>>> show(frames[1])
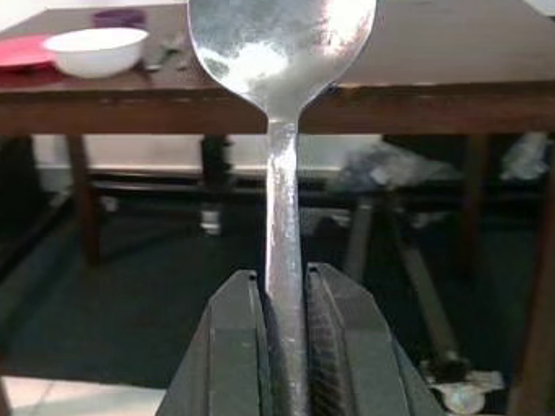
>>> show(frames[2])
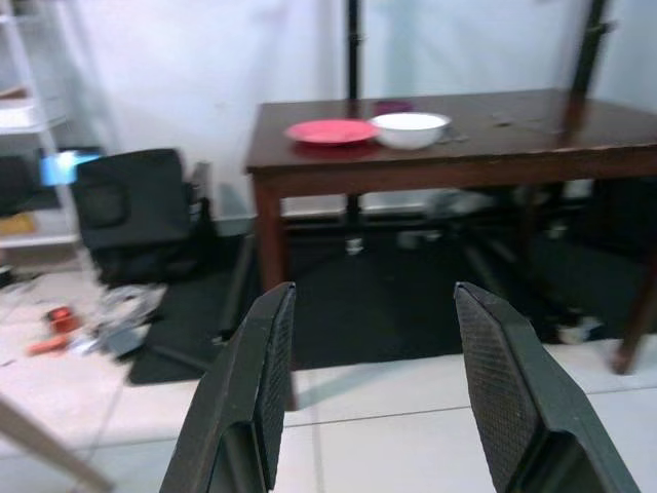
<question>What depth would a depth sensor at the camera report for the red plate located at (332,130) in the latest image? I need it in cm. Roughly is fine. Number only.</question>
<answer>89</answer>
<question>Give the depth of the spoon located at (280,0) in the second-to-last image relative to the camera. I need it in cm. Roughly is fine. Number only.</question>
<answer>14</answer>
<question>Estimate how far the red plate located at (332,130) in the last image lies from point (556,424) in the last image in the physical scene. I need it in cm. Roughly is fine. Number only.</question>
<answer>87</answer>
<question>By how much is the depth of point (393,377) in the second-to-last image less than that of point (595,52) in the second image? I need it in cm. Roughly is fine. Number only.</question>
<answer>135</answer>
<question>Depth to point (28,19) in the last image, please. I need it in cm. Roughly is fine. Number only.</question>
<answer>129</answer>
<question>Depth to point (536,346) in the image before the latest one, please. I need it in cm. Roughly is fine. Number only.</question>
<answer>94</answer>
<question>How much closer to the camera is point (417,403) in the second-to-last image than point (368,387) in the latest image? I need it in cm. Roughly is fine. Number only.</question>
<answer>98</answer>
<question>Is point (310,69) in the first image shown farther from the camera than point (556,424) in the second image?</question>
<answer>Yep.</answer>
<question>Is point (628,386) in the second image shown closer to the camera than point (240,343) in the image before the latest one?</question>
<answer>Nope.</answer>
